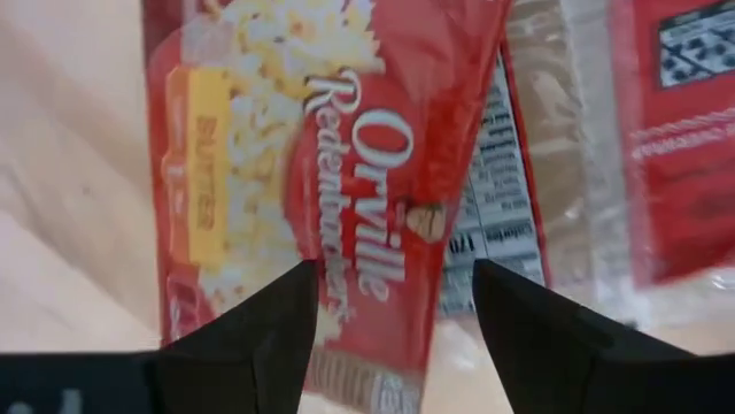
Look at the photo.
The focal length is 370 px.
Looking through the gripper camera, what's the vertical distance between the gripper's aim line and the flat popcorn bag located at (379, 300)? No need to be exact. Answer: down 7 mm
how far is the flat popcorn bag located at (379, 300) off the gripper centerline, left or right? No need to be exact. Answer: left 7 mm
